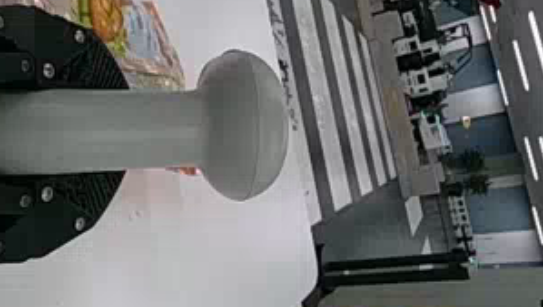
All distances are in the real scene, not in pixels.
Between the point at (534, 124) and the point at (271, 298), the distance is one thousand one hundred twenty-nine centimetres.
The estimated depth of the point at (507, 231) from the camera is one thousand four hundred seven centimetres.
The camera's distance to the point at (534, 215) comes out to one thousand three hundred fifty-three centimetres.
The image puts the point at (534, 124) at a depth of nine hundred seventy-nine centimetres.
Comparing the point at (271, 298) with the point at (525, 300), the object at greater depth is the point at (525, 300).
